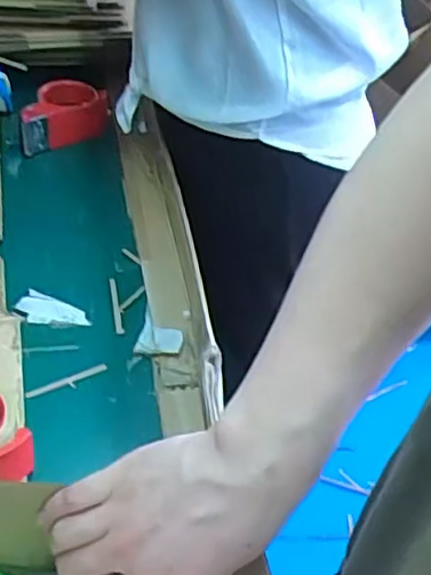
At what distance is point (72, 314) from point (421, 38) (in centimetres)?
123.5

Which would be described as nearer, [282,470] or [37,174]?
[282,470]

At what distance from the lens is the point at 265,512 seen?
348mm

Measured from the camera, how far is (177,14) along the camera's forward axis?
2.468 feet

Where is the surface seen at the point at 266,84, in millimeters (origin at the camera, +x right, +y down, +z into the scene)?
(55, -218, 762)

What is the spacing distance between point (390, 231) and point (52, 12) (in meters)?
0.852

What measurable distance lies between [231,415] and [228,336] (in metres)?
0.602

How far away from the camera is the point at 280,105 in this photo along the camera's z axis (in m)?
0.771

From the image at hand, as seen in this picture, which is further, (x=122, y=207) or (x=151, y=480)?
(x=122, y=207)

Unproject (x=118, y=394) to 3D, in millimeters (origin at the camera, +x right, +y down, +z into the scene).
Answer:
(-95, 105, 685)

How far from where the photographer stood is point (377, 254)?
323mm

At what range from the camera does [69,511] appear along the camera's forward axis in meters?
0.384

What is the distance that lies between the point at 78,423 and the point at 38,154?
17.45 inches

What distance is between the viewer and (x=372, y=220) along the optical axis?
0.322 meters

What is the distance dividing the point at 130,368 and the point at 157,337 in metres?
0.043

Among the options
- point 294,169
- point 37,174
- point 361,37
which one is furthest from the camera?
point 37,174

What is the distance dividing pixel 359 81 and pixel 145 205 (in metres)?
0.319

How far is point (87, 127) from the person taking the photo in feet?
3.245

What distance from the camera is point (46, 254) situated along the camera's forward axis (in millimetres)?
823

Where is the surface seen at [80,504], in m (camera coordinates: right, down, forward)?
(-0.074, 0.119, 0.383)

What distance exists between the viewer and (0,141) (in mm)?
979

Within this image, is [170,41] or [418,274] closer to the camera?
[418,274]

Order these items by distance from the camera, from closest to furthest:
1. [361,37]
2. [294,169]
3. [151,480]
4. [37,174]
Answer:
[151,480], [361,37], [294,169], [37,174]
